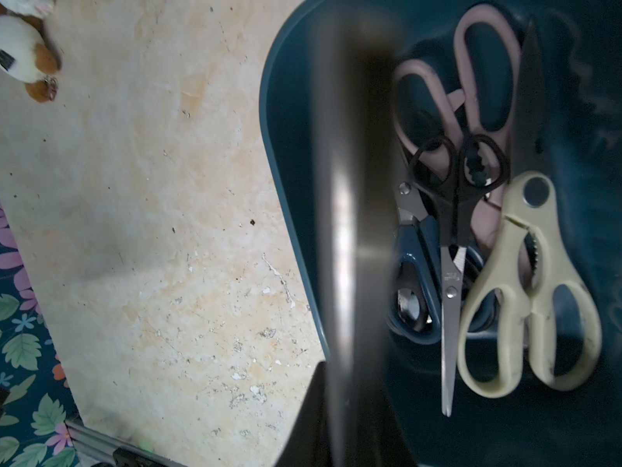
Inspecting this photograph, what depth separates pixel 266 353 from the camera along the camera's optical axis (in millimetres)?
290

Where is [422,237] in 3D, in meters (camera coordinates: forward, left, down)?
(0.157, -0.071, 0.002)

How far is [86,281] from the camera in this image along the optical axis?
0.469 metres

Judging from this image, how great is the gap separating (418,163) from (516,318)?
100mm

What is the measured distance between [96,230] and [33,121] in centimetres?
18.2

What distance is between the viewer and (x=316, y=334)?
0.824ft

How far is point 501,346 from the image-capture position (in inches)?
5.64

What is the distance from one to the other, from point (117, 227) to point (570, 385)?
0.487m

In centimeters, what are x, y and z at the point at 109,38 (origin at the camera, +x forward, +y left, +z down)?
(30.8, 21.5, -19.7)

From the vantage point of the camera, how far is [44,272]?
0.549 m

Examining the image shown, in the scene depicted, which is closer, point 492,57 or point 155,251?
point 492,57

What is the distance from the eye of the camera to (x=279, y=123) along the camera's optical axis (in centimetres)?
15.5

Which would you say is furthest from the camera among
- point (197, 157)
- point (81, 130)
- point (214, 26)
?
point (81, 130)

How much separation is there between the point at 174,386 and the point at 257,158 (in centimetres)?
34.4

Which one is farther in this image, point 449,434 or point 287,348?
point 287,348

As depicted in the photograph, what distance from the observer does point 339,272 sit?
0.218 feet

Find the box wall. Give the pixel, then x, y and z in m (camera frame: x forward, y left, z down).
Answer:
[286,182], at (0.156, 0.013, -0.028)

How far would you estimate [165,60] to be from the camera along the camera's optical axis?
27.3cm
